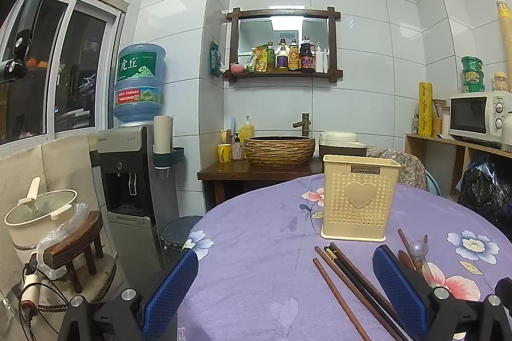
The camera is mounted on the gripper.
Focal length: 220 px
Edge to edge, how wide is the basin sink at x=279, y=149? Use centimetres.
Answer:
15.4 cm
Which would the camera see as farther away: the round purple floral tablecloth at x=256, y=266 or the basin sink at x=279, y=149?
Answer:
the basin sink
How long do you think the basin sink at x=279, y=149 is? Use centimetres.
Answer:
34.9 cm
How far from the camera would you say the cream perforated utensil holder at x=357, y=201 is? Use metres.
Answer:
0.383 m
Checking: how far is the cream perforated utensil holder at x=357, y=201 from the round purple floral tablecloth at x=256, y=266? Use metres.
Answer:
0.211 m
